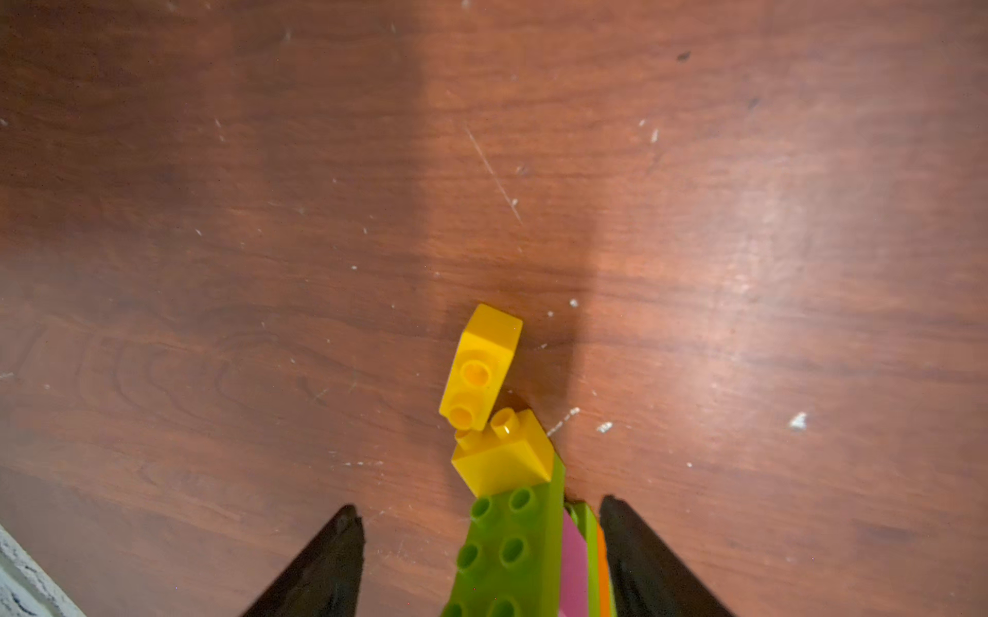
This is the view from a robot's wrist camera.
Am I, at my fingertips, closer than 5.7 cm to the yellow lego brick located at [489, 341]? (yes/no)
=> Yes.
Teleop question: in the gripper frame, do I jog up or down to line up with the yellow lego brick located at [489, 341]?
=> Up.
